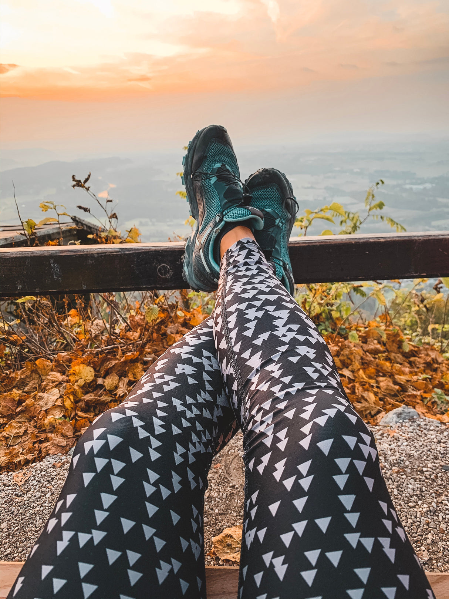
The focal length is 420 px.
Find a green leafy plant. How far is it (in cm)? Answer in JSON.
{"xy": [348, 216], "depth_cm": 81.2}
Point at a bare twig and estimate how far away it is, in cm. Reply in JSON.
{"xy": [19, 215], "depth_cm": 76.4}
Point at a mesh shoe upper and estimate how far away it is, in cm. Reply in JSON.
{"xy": [212, 203], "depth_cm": 66.1}
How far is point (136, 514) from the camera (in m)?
0.329
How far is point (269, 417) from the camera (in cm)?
37.4
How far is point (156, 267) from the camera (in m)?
0.628
